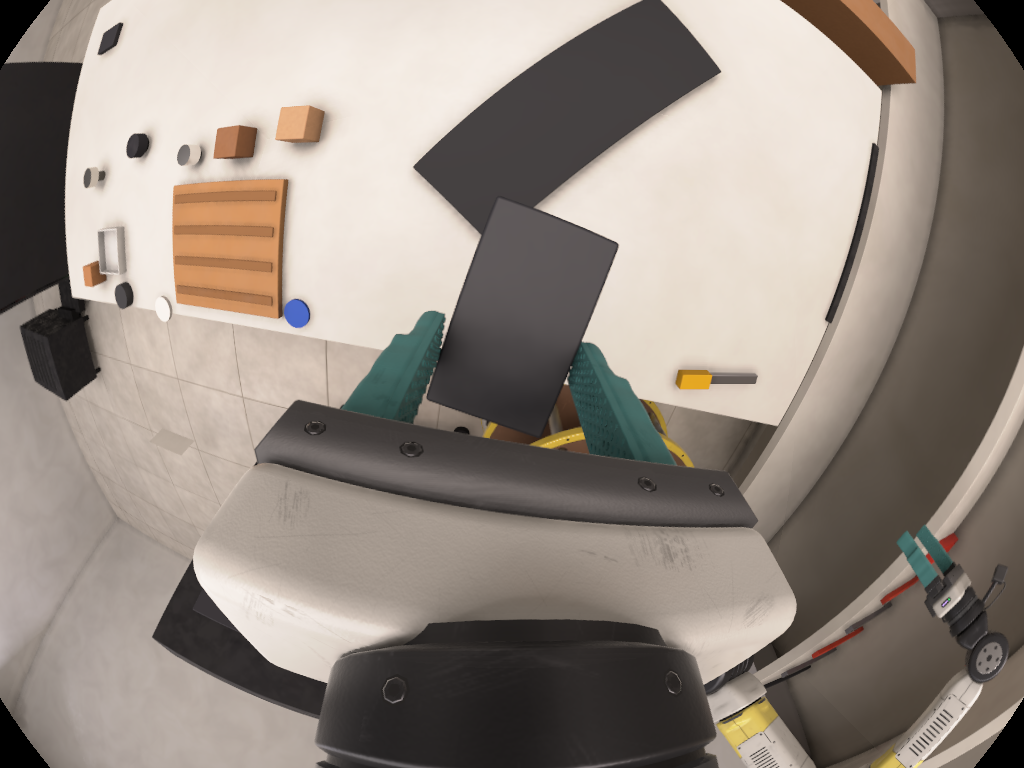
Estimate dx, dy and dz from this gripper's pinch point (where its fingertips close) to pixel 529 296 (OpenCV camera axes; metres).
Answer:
(0.010, -0.024, -0.014)

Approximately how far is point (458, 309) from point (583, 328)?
0.203ft

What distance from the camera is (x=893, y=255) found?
571mm

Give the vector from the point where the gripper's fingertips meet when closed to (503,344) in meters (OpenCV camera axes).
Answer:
(-0.003, -0.001, -0.008)

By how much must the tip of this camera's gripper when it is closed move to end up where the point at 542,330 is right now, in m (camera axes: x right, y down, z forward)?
(0.017, -0.008, -0.009)

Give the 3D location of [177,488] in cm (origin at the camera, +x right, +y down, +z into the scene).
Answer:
(-247.3, 77.3, 178.4)

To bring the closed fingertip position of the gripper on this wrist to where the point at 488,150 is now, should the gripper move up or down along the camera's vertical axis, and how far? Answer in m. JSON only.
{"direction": "up", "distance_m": 0.274}

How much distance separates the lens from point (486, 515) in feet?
0.188

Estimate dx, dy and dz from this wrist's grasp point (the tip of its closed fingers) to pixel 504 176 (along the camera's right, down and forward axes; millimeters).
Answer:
(-8, -244, 221)

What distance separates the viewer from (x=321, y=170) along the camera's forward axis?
400mm

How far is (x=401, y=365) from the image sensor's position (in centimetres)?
11.7

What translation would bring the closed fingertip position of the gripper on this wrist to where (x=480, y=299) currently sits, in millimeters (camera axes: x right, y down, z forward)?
(-14, -22, -14)

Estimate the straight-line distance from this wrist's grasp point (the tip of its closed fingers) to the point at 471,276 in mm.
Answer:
41

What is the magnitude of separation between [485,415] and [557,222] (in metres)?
0.104

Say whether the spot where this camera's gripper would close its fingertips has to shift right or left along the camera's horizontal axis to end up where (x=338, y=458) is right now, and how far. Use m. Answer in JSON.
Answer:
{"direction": "left", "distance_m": 0.030}

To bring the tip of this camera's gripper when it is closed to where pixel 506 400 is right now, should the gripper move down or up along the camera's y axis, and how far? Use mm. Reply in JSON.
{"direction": "down", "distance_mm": 27}

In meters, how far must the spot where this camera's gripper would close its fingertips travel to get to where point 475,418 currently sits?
1.325

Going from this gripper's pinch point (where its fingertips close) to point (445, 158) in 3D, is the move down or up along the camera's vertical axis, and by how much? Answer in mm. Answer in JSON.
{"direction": "up", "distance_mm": 267}

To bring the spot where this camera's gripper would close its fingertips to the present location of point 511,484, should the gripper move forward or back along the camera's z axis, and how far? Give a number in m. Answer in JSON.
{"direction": "back", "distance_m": 0.119}

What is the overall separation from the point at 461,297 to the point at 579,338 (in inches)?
2.41
